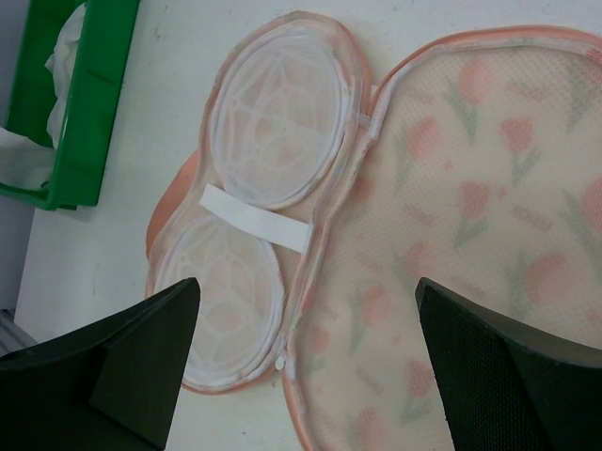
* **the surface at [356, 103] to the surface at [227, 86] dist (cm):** 15
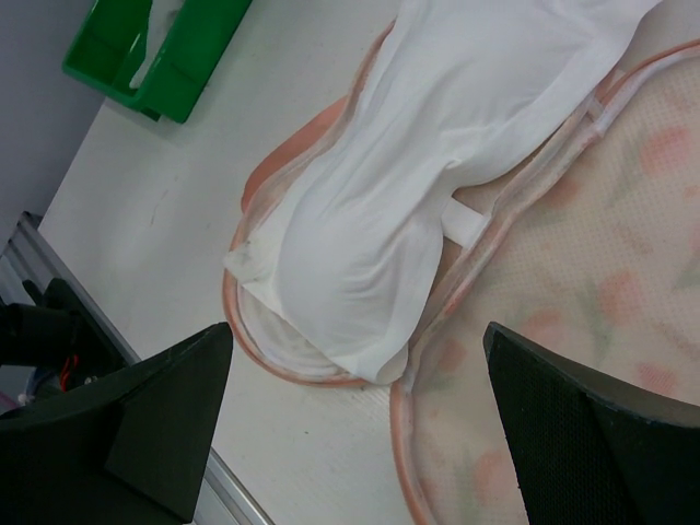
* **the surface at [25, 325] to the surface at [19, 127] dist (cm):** 35
